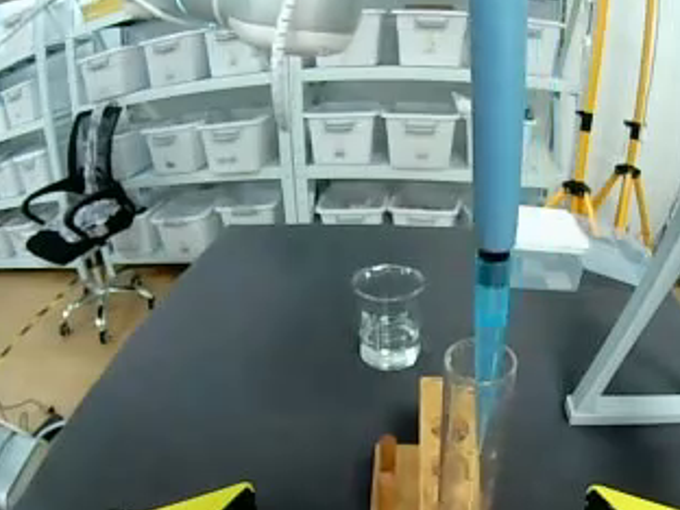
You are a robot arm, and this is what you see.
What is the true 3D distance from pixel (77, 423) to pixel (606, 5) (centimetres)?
185.1
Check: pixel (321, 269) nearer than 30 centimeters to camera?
No.
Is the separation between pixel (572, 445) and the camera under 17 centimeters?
No.
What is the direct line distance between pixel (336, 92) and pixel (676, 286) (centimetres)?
201.4
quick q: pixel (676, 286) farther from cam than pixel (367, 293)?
Yes.
